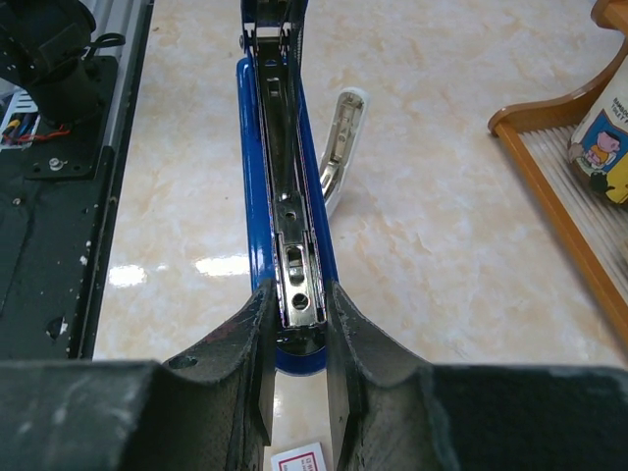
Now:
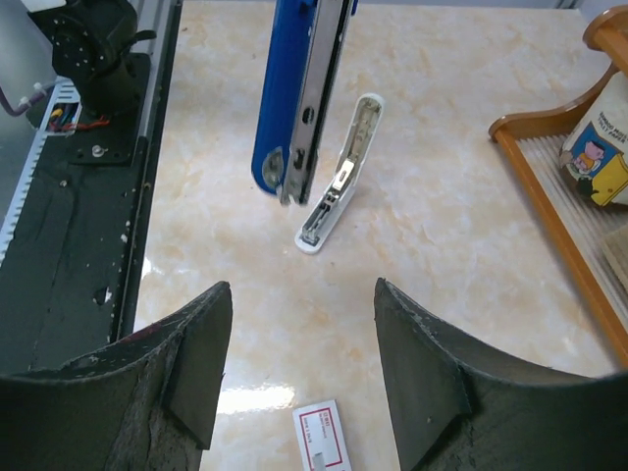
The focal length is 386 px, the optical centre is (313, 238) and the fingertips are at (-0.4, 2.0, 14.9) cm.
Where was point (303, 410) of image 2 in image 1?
[283, 456]
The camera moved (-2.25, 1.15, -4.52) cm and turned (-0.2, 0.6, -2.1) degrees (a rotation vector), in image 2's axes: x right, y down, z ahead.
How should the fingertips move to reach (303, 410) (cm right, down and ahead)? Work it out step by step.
In image 1: (283, 456)
Lens distortion: small
Corrected for the turn = (283, 456) rotated by (0.2, -0.6, 2.1) degrees = (271, 453)
Shift in y = 453 - 410 = 43 px
Pixels from centre = 453 - 238 = 215 px
Depth = (focal length × move down - pixels from centre × move ahead) / shift = (386 × 1.15 - 215 × (-4.52)) / 43 = (443.9 - (-971.8)) / 43 = 1415.7 / 43 = 32.9 cm
Right of the camera = (x - centre x) × depth / focal length = (303 - 313) × 32.9 / 386 = -0.9 cm
Down from the camera = (y - centre y) × depth / focal length = (410 - 238) × 32.9 / 386 = 14.7 cm
Offset = (right, down, depth) - fingertips = (-0.9, 14.7, 32.9) - (-0.4, 2.0, 14.9) = (-0.5, 12.7, 18.0) cm
Would the fingertips close on that exact spot? no
